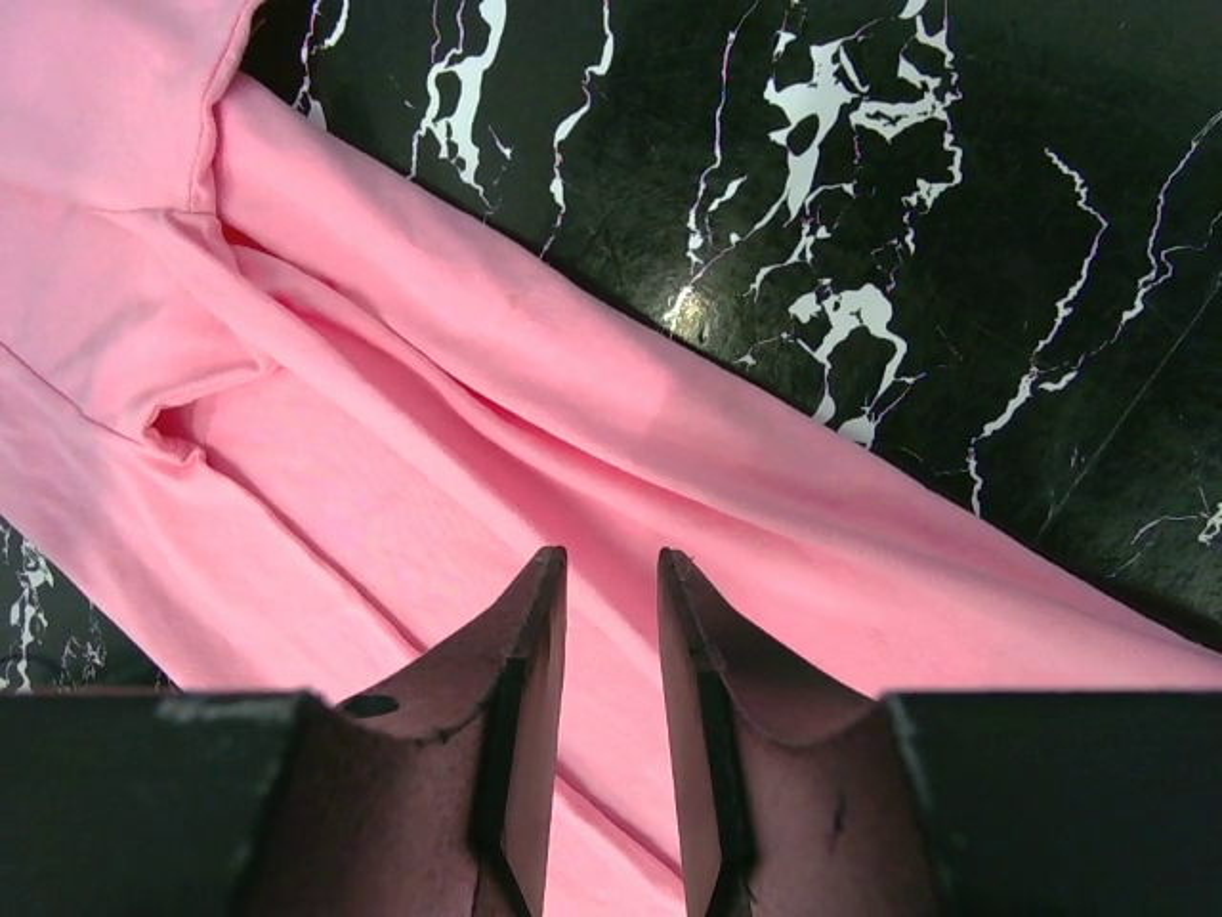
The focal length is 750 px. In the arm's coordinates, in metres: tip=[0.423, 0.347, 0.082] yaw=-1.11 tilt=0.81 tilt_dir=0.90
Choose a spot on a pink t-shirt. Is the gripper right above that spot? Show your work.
Pink t-shirt: pixel (302, 405)
Going straight down, the gripper lands at: (693, 512)
Gap right in the image ≈ -0.147 m
Gap up in the image ≈ 0.024 m
Image right, in the arm's axes = (cos(yaw), sin(yaw)) = (cos(-1.11), sin(-1.11)) = (0.445, -0.896)
Image up, in the arm's axes = (-sin(yaw), cos(yaw)) = (0.896, 0.445)
Move = gap right · image right + gap up · image up = -0.147 · (0.445, -0.896) + 0.024 · (0.896, 0.445) = (-0.044, 0.142) m
New position = tip + move = (0.423, 0.347) + (-0.044, 0.142) = (0.379, 0.489) m
Length of the move = √((-0.044)² + 0.142²) = 0.149 m
Lined up (within 0.02 m)? 0.149 ≥ 0.02, so no
